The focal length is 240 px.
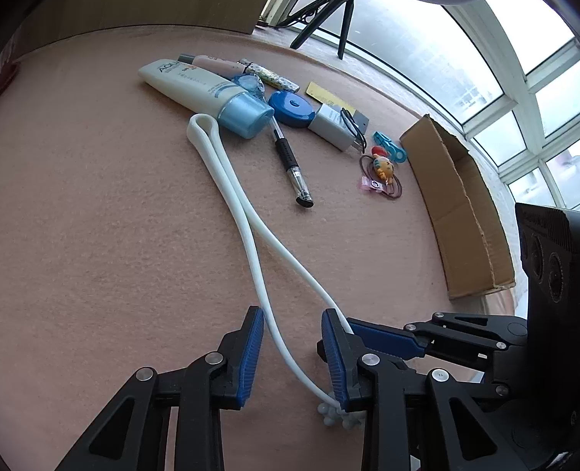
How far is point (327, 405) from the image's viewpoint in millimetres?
118

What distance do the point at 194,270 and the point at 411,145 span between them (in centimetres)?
32.0

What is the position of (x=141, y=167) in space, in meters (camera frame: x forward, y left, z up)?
(0.132, 0.100, 0.048)

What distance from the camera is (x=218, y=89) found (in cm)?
15.2

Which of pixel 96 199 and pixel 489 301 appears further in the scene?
pixel 489 301

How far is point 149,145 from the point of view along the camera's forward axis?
5.53 inches

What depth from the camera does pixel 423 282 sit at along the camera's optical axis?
0.209m

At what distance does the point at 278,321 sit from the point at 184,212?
8.8 cm

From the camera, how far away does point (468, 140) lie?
751 millimetres

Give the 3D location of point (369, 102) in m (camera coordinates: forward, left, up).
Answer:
(0.328, -0.128, 0.221)

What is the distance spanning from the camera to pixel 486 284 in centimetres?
18.0

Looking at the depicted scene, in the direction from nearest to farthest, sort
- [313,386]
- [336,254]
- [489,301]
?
1. [313,386]
2. [336,254]
3. [489,301]

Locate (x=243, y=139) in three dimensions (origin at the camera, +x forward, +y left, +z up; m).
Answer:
(0.179, 0.038, 0.079)

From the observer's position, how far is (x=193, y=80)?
0.490 feet

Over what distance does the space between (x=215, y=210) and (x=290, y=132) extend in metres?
0.113

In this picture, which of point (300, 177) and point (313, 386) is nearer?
point (313, 386)

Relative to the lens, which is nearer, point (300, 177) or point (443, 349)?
point (443, 349)

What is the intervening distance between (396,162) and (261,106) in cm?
19.6

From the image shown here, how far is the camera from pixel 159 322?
0.105 metres

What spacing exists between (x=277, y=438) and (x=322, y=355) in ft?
0.203

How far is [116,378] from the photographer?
3.19 inches

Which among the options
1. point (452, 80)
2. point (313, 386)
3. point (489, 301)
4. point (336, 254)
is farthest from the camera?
point (452, 80)

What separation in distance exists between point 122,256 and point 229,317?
7.2cm
